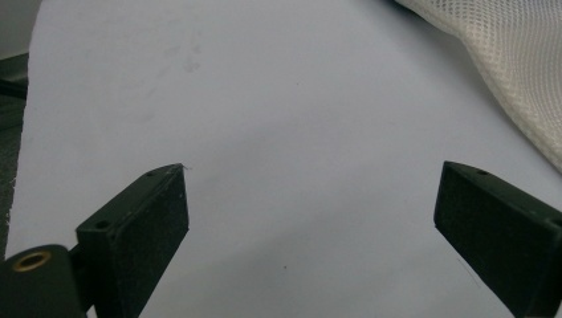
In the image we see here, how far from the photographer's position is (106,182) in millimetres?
251

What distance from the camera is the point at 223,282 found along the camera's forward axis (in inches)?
7.65

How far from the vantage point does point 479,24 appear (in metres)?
0.211
